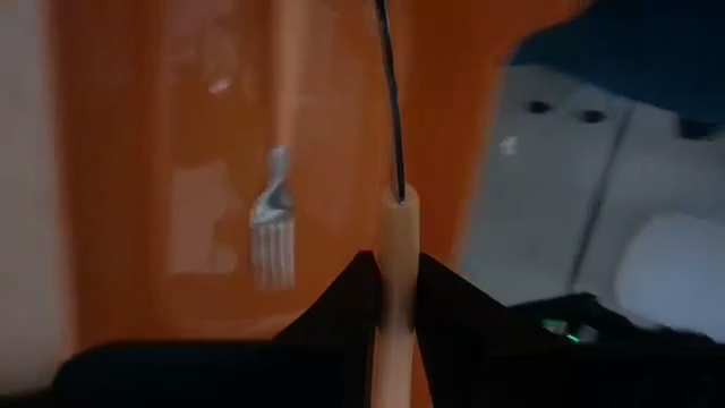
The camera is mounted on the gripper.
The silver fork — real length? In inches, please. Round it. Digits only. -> 4
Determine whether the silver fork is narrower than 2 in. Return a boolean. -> True
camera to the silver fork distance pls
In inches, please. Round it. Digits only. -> 10
